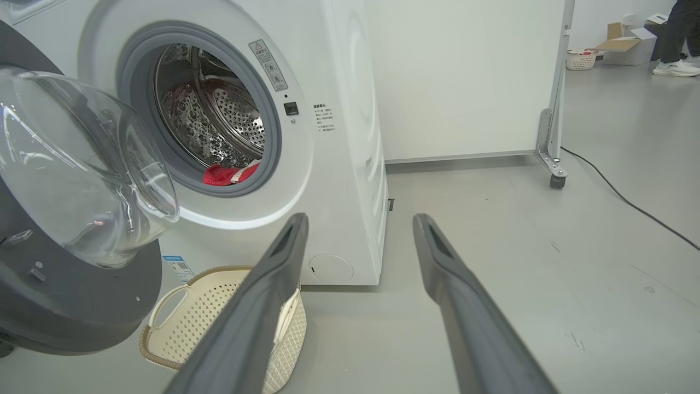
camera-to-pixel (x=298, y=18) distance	33.4 centimeters.
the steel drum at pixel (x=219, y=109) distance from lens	67.8 centimeters.
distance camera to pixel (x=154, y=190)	34.8 centimeters.
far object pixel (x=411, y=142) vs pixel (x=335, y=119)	Pixel (x=411, y=142).
